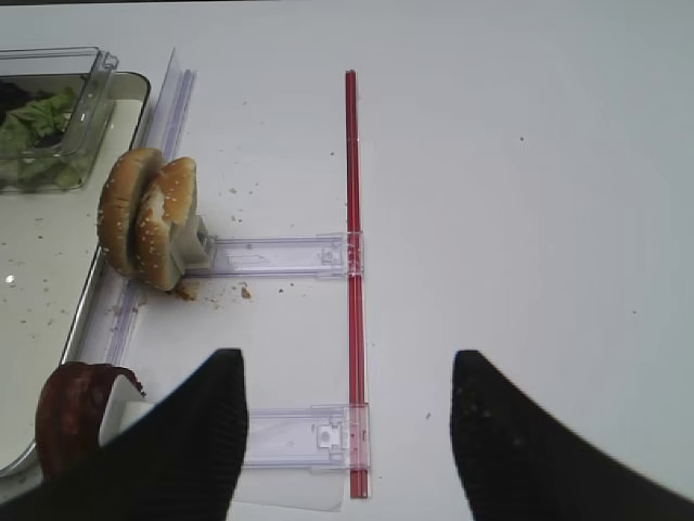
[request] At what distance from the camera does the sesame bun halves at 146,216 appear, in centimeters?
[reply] About 31.8 cm.
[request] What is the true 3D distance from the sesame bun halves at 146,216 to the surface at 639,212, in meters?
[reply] About 0.355 m apart.
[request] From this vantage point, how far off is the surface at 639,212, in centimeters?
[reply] 40.9 cm from the camera.
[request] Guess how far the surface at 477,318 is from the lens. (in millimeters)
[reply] It's 358 mm away.
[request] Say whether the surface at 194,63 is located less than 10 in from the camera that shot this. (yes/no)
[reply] no
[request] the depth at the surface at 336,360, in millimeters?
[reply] It's 343 mm away.
